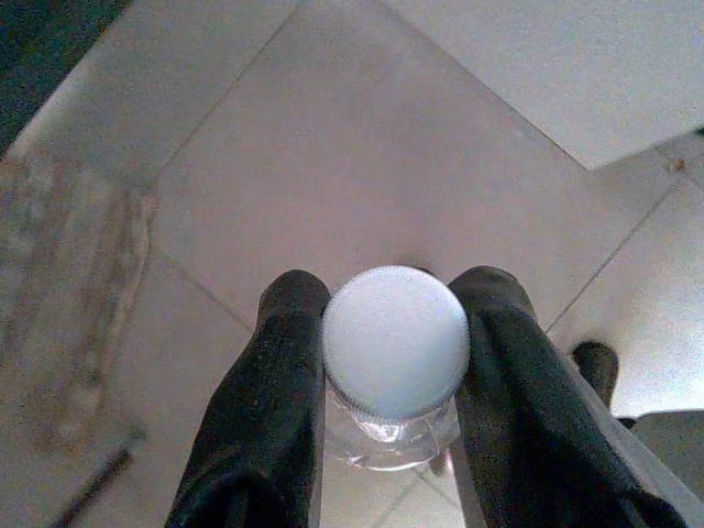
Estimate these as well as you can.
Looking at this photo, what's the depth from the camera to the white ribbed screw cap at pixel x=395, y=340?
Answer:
I'd estimate 7.9 cm.
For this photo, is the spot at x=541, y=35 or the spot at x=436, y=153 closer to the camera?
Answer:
The closer one is the spot at x=541, y=35.
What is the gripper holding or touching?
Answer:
A clear container with a white lid.
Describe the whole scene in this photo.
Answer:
The camera looks down past two dark gripper fingers, with a clear, white-lidded container between them. Below is a floor of pale tiles, with a worn-looking brownish patch on the left and a plain pale surface at the upper right. The image is grainy and dim, with a few dark objects near the edges.
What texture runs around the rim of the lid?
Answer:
The rim has fine ribs all the way around it.
